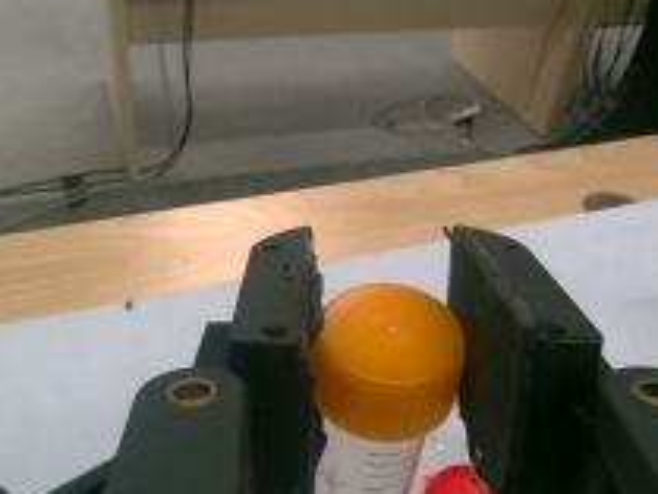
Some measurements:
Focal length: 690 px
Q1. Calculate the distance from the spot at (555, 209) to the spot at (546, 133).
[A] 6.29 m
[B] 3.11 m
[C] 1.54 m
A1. [C] 1.54 m

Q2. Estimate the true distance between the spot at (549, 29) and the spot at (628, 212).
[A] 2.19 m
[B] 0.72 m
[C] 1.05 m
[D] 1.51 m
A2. [D] 1.51 m

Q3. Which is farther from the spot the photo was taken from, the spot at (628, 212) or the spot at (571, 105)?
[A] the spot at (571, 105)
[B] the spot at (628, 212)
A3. [A] the spot at (571, 105)

